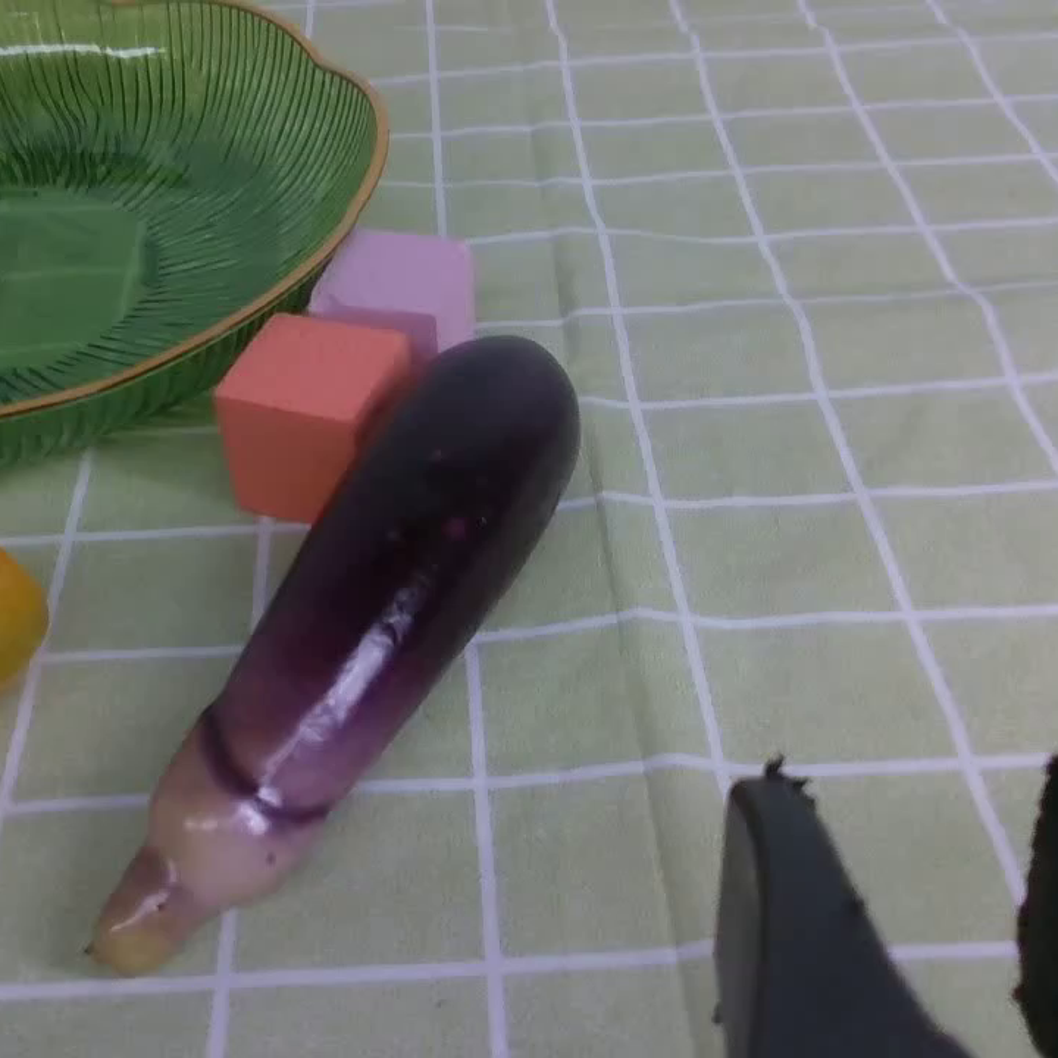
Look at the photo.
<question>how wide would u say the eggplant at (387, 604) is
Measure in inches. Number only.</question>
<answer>1.4</answer>
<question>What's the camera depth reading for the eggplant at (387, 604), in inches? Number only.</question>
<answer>10.1</answer>
